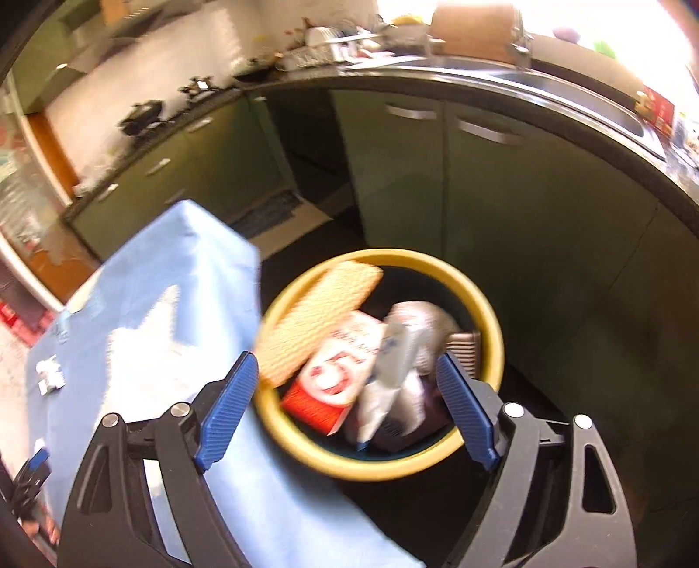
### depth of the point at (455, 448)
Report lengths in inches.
6.4 in

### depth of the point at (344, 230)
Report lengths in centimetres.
129.6 cm

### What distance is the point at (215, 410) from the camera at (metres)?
0.073 m

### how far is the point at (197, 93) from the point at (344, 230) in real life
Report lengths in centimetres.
129.0 cm

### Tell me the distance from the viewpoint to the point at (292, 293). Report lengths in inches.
11.4 in

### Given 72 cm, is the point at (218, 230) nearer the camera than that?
yes

